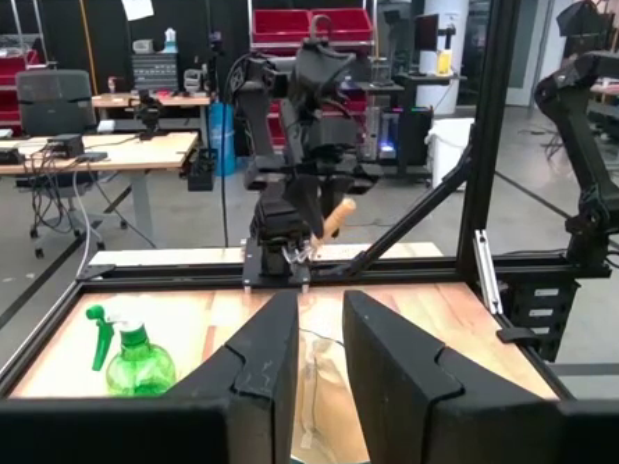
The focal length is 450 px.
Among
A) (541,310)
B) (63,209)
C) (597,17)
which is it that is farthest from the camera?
(597,17)

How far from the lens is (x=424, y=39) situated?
12.308 ft

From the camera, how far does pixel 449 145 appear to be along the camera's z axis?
12.206ft

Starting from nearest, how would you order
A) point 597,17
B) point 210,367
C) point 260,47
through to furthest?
point 210,367 → point 260,47 → point 597,17

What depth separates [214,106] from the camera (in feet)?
13.979

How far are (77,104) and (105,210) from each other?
0.790 metres

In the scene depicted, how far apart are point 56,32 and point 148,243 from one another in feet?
10.224

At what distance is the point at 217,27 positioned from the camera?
4.499 metres

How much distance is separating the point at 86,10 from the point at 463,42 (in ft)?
12.648

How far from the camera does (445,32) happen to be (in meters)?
3.647

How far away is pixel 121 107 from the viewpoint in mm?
3696

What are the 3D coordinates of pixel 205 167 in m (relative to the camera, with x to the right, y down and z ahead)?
(-0.564, -0.347, 2.394)

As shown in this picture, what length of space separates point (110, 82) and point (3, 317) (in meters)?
3.150

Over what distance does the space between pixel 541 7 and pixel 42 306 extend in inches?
242.95

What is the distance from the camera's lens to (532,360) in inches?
26.10

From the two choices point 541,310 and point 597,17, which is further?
point 597,17

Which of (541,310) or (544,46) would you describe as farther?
(544,46)

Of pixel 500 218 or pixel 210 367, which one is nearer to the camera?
pixel 210 367

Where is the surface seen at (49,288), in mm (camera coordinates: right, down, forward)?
(-1468, 318, 2436)

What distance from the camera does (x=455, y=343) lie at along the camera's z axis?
2.288 feet

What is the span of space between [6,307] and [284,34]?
3.464 meters

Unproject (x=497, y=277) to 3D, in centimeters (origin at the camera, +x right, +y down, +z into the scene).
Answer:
(35.3, 8.6, 87.2)

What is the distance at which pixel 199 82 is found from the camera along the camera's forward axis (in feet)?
14.679
